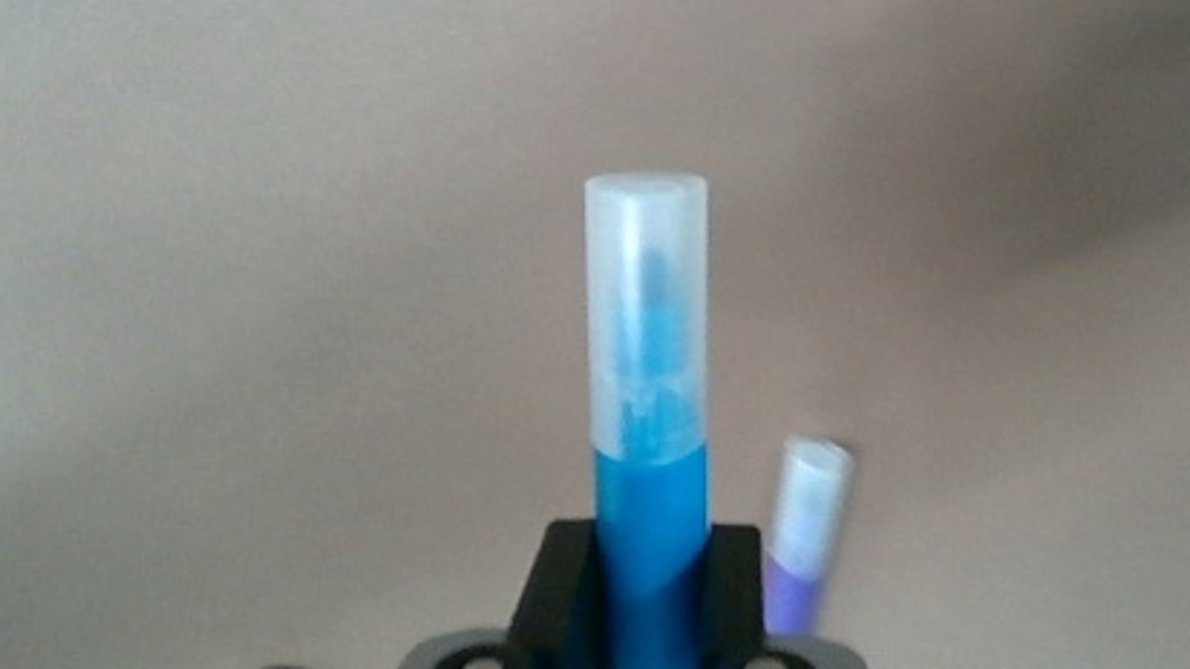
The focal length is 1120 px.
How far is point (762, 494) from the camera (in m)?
0.312
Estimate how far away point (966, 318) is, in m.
0.287
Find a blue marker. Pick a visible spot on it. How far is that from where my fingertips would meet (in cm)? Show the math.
Where the fingertips would meet: at (660, 592), depth ~ 16.4 cm
Blue marker: at (646, 217), depth ~ 13.9 cm
Ahead = object depth - fingertip depth = 13.9 - 16.4 = -2.5 cm
Right of the fingertips ~ 0.0 cm
Down from the fingertips ~ -5.6 cm
Total distance = sqrt(ahead**2 + right**2 + down**2) = sqrt((-2.5)**2 + 0.0**2 + (-5.6)**2) = 6.1 cm
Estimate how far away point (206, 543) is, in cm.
33.8
